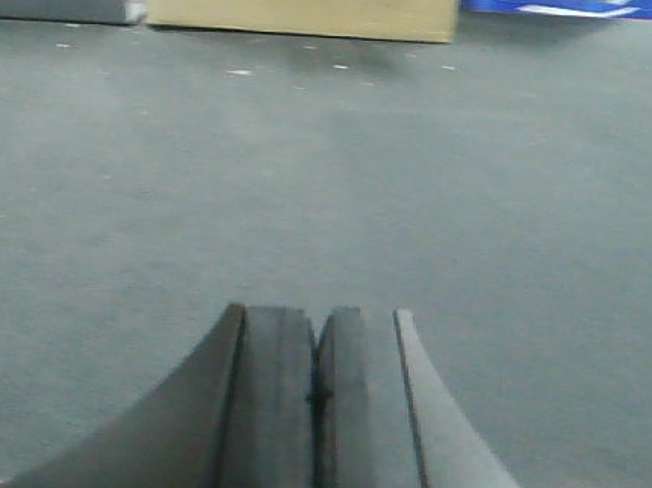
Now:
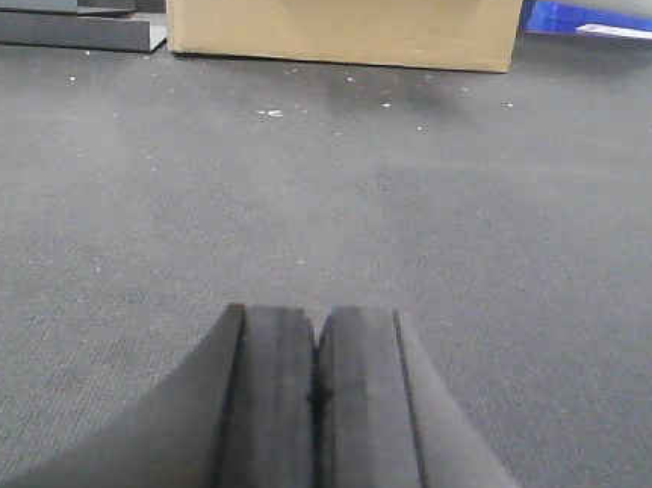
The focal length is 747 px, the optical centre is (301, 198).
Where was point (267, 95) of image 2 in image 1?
[235, 63]
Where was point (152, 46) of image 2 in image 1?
[131, 19]
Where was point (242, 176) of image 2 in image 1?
[218, 120]
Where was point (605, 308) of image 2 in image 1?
[505, 206]
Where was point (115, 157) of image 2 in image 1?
[109, 107]
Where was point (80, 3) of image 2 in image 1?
out of view
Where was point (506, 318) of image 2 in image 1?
[428, 212]
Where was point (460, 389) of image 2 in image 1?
[389, 253]
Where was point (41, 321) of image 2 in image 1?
[68, 213]
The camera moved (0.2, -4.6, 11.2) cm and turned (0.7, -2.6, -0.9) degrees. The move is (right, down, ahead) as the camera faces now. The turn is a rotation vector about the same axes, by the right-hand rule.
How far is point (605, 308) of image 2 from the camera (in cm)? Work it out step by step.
In image 1: (505, 206)
Lens distortion: small
With the camera's turn undone = (505, 206) rotated by (-0.7, 2.6, 0.9) degrees = (542, 219)
Shift in y = 219 − 308 = -89 px
Pixels from centre = 219 − 198 = 21 px
Depth = (focal length × move down − pixels from centre × move ahead) / shift = (747 × (-4.6) − 21 × 11.2) / (-89) = (-3436.2 − 235.2) / (-89) = -3671.4 / (-89) = 41.3 cm
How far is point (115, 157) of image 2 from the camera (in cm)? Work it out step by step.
In image 1: (109, 107)
Lens distortion: small
With the camera's turn undone = (109, 107) rotated by (-0.7, 2.6, 0.9) degrees = (146, 114)
Shift in y = 114 − 157 = -43 px
Pixels from centre = 114 − 198 = -84 px
Depth = (focal length × move down − pixels from centre × move ahead) / shift = (747 × (-4.6) − (-84) × 11.2) / (-43) = (-3436.2 − (-940.8)) / (-43) = -2495.4 / (-43) = 58.0 cm
